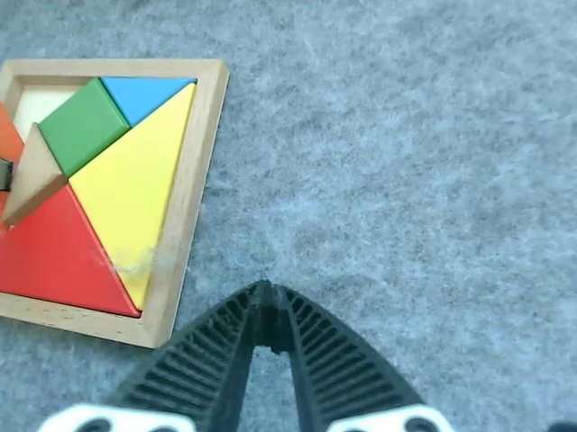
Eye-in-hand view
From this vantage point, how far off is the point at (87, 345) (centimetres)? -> 16.3 centimetres
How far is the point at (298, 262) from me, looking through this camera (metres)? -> 0.154 metres
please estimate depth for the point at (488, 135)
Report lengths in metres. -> 0.152 metres
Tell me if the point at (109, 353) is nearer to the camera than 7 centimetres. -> no
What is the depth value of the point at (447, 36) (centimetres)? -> 16.6 centimetres
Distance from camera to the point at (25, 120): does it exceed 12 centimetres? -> yes
